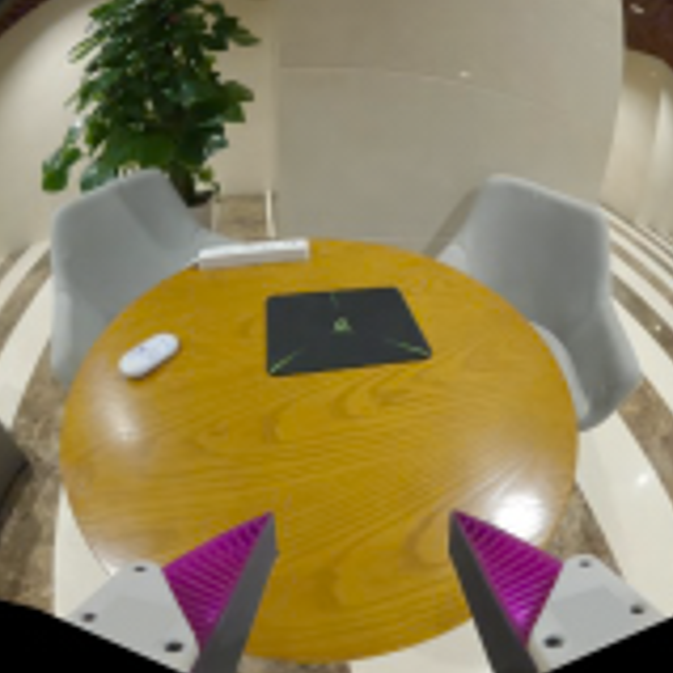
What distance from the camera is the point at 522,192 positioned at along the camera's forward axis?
3.584 feet

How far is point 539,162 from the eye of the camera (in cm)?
120.3

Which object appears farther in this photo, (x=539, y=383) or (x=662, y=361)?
(x=662, y=361)

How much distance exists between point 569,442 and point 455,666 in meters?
0.907

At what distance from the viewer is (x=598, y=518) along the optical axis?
1156mm

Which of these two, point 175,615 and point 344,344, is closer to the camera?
point 175,615

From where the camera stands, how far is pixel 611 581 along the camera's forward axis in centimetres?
6.6

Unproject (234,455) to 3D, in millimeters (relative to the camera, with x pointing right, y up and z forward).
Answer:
(-122, -136, 410)

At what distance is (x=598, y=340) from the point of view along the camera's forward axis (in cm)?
93.8

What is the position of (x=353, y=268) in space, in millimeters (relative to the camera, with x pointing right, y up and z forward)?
(33, 140, 754)

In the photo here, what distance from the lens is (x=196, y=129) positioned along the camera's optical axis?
133.0 centimetres

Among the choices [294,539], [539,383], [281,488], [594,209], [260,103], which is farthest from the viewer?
[260,103]

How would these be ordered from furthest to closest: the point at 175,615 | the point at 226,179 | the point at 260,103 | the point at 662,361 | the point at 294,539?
the point at 226,179 > the point at 260,103 > the point at 662,361 > the point at 294,539 > the point at 175,615

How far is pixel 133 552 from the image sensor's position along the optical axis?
0.981ft

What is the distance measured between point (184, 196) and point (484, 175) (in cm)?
150.3

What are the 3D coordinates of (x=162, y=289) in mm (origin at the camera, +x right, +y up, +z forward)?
(-356, 103, 699)

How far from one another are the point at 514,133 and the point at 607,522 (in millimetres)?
1659

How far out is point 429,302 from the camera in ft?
2.185

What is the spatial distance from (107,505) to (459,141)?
4.478 ft

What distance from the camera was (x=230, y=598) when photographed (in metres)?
0.087

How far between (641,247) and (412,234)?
5.527m

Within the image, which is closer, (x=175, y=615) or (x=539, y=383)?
(x=175, y=615)

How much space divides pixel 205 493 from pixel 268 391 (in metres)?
0.167
